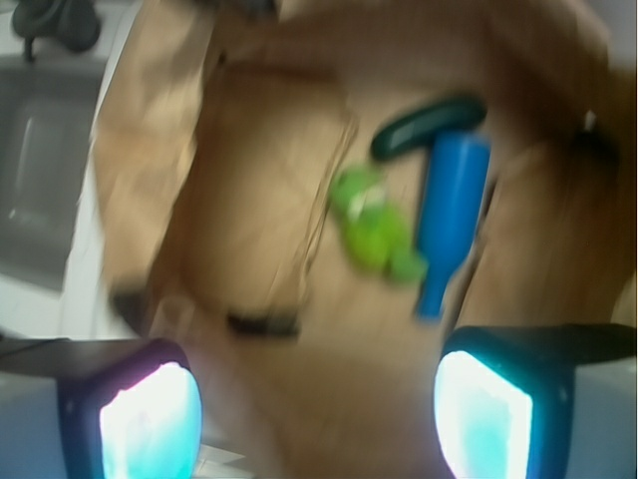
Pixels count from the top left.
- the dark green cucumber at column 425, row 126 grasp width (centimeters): 2.3
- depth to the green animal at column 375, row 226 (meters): 0.181
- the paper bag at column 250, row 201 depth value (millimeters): 215
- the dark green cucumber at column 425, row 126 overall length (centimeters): 7.0
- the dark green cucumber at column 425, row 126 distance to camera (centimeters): 19.1
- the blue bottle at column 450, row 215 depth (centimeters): 18.4
